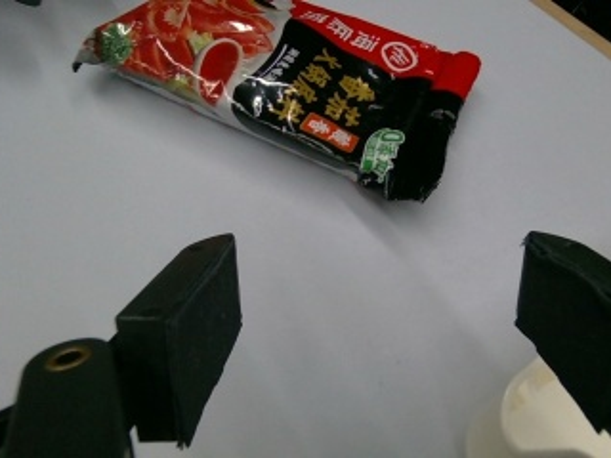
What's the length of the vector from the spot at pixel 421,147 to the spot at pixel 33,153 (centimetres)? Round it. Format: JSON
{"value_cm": 21}
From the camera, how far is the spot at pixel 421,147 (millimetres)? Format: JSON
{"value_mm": 230}
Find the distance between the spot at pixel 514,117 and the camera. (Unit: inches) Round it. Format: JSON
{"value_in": 12}
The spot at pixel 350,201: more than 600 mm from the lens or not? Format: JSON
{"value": false}
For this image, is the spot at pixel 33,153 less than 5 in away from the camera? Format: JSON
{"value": false}
